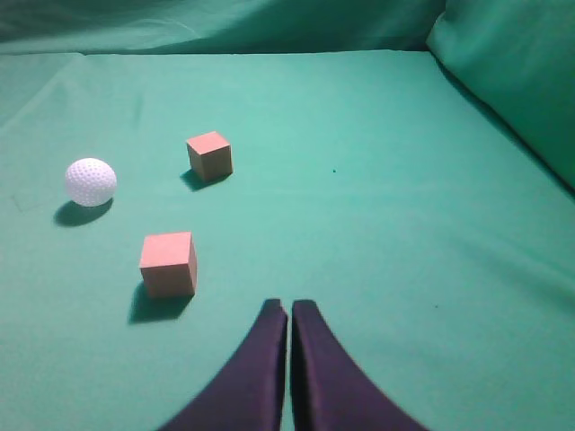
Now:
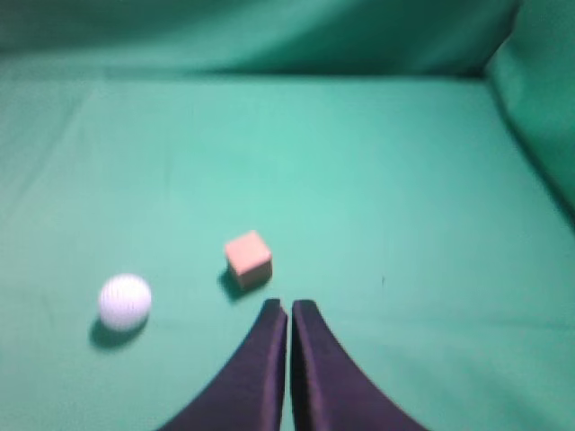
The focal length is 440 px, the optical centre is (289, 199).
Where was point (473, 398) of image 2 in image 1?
[415, 238]
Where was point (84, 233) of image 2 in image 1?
[54, 151]
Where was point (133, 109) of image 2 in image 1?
[106, 75]
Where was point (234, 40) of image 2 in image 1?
[201, 23]
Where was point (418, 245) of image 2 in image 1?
[366, 147]
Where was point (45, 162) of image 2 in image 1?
[20, 109]
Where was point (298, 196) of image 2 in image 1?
[258, 122]
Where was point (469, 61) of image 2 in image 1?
[412, 37]
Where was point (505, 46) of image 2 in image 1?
[440, 18]
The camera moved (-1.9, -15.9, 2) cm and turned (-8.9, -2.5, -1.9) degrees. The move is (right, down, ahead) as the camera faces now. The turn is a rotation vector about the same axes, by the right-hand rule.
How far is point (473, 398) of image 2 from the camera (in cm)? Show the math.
Match in image 1: (415, 238)
Lens distortion: small
Without the rotation = (415, 238) rotated by (8.9, 2.5, 1.9) degrees = (435, 174)
Shift in y = 174 - 398 = -224 px
Pixels from centre = 174 - 199 = -25 px
Depth = (focal length · move down - pixels from centre · move ahead) / shift = (440 · (-15.9) - (-25) · 2) / (-224) = (-6996 - (-50)) / (-224) = -6946 / (-224) = 31.0 cm
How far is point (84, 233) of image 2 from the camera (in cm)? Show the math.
Match in image 1: (54, 151)
Lens distortion: small
Without the rotation = (54, 151) rotated by (8.9, 2.5, 1.9) degrees = (74, 74)
Shift in y = 74 - 233 = -159 px
Pixels from centre = 74 - 199 = -125 px
Depth = (focal length · move down - pixels from centre · move ahead) / shift = (440 · (-15.9) - (-125) · 2) / (-159) = (-6996 - (-250)) / (-159) = -6746 / (-159) = 42.4 cm
